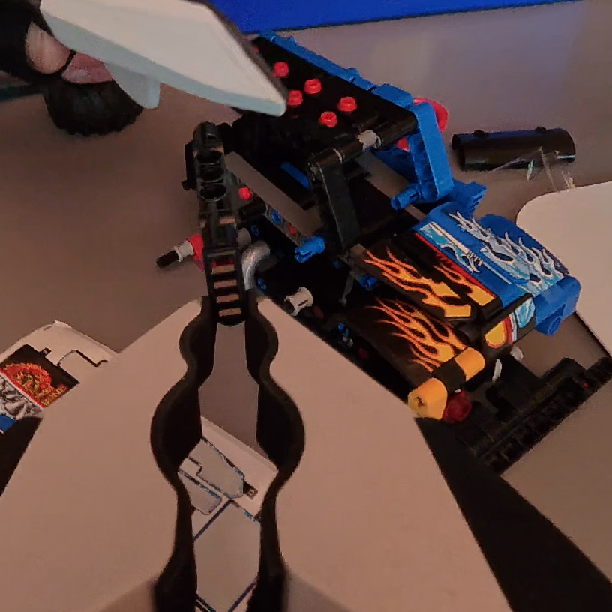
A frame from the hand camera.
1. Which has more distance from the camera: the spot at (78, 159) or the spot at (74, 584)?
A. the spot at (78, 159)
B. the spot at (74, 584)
A
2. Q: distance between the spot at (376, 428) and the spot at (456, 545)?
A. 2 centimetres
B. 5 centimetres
A
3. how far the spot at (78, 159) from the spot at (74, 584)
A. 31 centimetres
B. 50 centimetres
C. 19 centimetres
A
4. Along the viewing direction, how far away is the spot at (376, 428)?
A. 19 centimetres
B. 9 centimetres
B
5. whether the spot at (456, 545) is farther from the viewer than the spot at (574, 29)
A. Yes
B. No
B
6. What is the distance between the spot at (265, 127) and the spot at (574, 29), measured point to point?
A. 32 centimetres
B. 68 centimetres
A
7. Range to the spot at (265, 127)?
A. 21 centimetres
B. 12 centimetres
A
